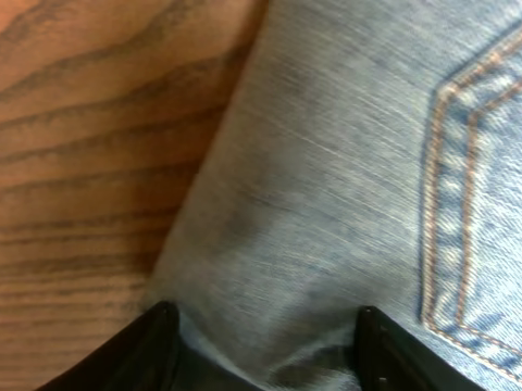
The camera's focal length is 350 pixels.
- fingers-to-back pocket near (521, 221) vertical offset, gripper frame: 23 mm up
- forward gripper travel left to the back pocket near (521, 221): 15 mm
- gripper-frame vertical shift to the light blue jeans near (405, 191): 31 mm up
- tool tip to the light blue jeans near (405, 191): 52 mm
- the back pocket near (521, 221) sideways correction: 72 mm right
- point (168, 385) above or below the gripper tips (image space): below
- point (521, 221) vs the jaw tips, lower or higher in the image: higher
